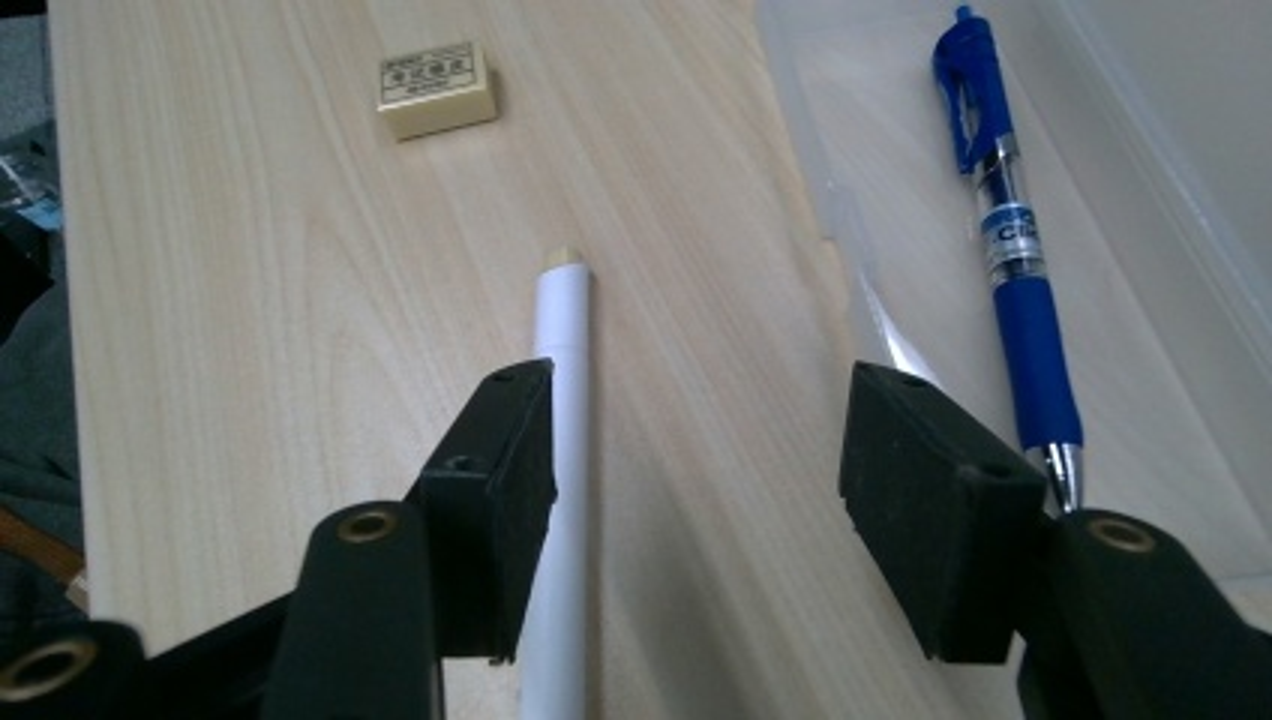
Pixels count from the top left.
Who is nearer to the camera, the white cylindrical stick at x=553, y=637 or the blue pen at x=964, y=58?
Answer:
The white cylindrical stick is nearer the lens.
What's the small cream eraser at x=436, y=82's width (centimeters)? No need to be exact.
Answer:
The small cream eraser at x=436, y=82: about 2 cm.
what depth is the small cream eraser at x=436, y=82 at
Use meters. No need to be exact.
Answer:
Looks like 0.19 m.
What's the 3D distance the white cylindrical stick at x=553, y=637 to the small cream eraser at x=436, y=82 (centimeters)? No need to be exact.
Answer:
It's about 15 cm.
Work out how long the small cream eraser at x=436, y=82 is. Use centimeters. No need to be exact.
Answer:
3 cm, roughly.
